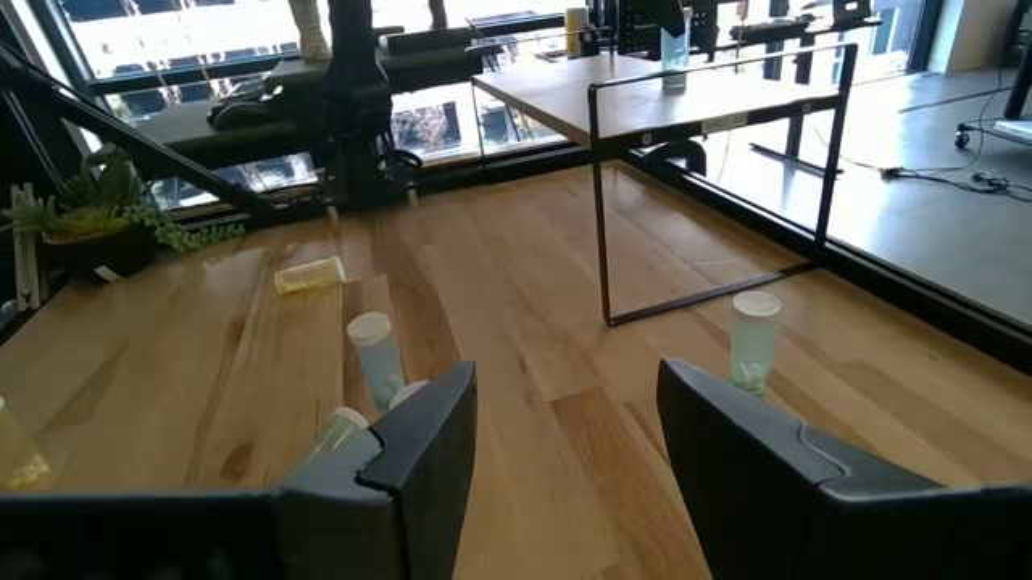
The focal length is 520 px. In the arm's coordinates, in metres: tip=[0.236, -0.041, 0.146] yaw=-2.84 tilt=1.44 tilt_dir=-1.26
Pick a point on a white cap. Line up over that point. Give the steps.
White cap: at (371, 324)
Going straight down, the gripper lands: below the picture
Gap right in the picture ~ -0.121 m
Gap up in the picture ~ 0.198 m
Picture right, in the arm's axes = (cos(yaw), sin(yaw)) = (cos(-2.84), sin(-2.84)) = (-0.955, -0.297)
Picture up, in the arm's axes = (-sin(yaw), cos(yaw)) = (0.297, -0.955)
Move = gap right * picture right + gap up * picture up = -0.121 * (-0.955, -0.297) + 0.198 * (0.297, -0.955) = (0.174, -0.153) m
Target = tip + move = (0.236, -0.041) + (0.174, -0.153) = (0.410, -0.194) m
Distance to move = sqrt(0.174**2 + (-0.153)**2) = 0.232 m
Lined up to begin with (within 0.02 m)? 0.232 >= 0.02, so no
